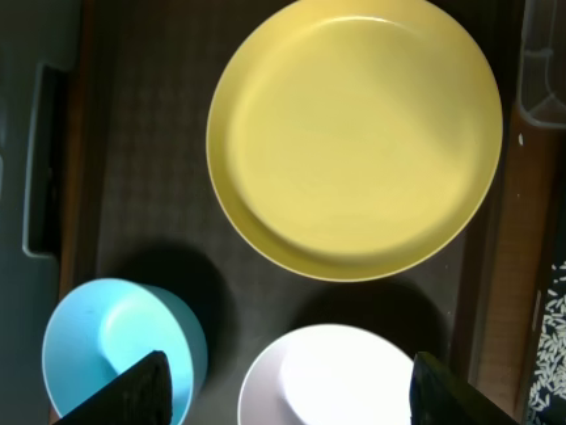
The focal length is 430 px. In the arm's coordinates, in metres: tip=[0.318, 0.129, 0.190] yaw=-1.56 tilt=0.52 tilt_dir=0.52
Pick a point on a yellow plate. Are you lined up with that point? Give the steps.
Yellow plate: pixel (355, 143)
Where the gripper would land: (365, 292)
Gap right in the picture ≈ -0.006 m
Gap up in the picture ≈ 0.099 m
Picture right, in the arm's axes = (cos(yaw), sin(yaw)) = (cos(-1.56), sin(-1.56)) = (0.011, -1.000)
Picture up, in the arm's axes = (-sin(yaw), cos(yaw)) = (1.000, 0.011)
Move = gap right · picture right + gap up · picture up = -0.006 · (0.011, -1.000) + 0.099 · (1.000, 0.011) = (0.099, 0.007) m
Goal = tip + move = (0.318, 0.129) + (0.099, 0.007) = (0.417, 0.136) m
Distance to move = √(0.099² + 0.007²) = 0.099 m
Lined up (within 0.02 m)? 0.099 ≥ 0.02, so no
